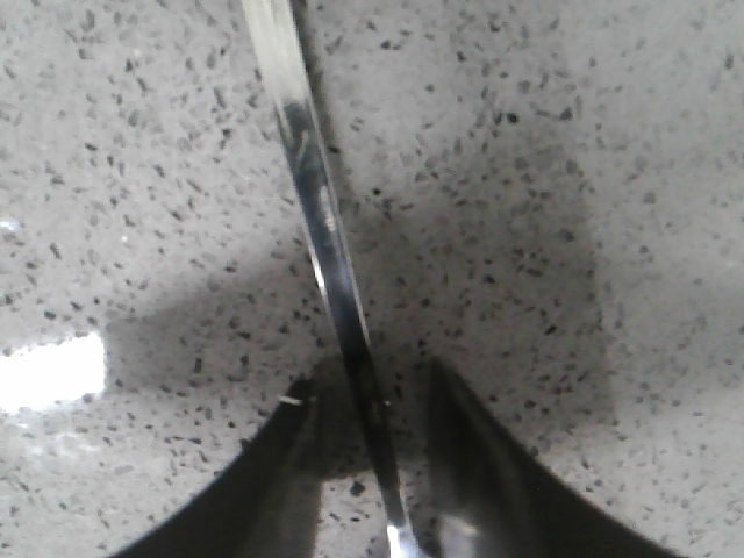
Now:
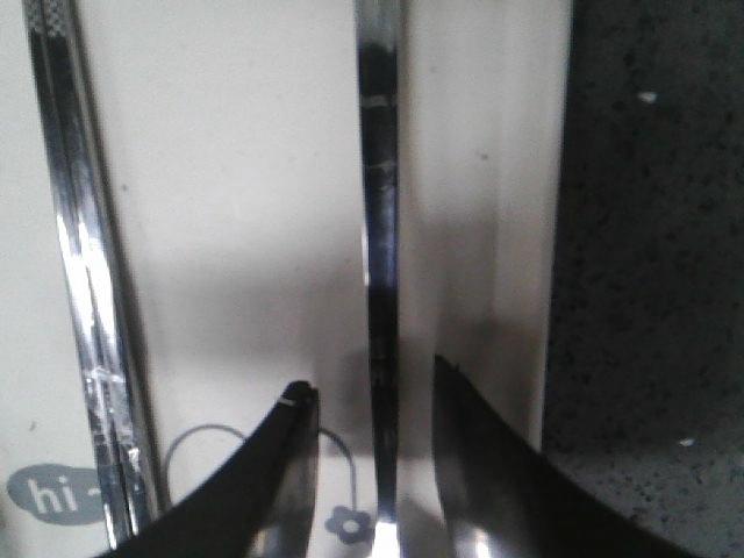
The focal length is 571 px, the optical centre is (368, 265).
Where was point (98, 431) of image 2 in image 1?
out of view
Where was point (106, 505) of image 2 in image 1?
out of view
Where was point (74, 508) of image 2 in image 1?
out of view
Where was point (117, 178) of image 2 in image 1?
out of view
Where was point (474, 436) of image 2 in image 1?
on the gripper
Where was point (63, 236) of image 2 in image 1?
out of view
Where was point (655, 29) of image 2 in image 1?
out of view
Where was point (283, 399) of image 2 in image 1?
on the gripper
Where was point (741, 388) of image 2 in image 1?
out of view
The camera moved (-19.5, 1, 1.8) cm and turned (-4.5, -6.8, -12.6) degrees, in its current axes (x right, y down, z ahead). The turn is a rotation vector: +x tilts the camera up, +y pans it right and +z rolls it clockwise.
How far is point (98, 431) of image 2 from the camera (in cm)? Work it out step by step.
Match in image 1: out of view, so can't triangulate
Estimated depth ≈ 13.7 cm
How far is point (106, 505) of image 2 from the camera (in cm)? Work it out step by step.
Match in image 1: out of view, so can't triangulate
Estimated depth ≈ 14.3 cm
